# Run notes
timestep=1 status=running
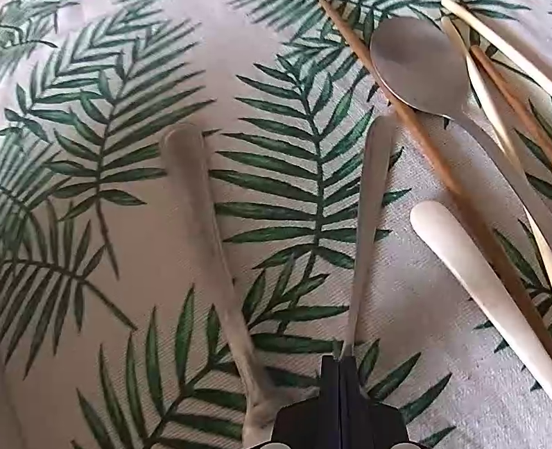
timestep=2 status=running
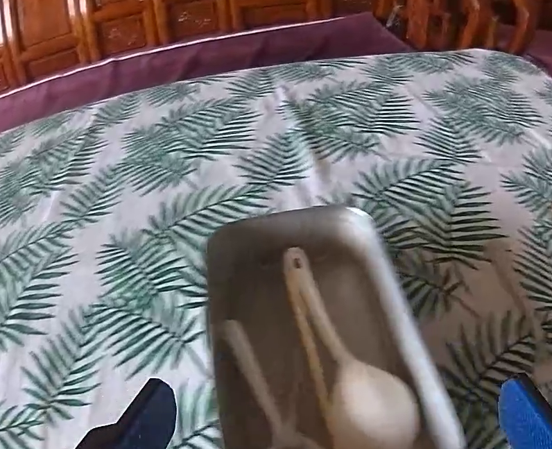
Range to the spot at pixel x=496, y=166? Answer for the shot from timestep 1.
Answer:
Approximately 5.8 inches
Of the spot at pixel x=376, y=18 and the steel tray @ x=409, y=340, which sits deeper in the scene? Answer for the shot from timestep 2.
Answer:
The spot at pixel x=376, y=18
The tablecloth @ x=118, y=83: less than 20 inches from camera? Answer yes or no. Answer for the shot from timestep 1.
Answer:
Yes
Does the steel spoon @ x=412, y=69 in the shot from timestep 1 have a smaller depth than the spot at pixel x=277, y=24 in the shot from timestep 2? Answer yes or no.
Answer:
Yes
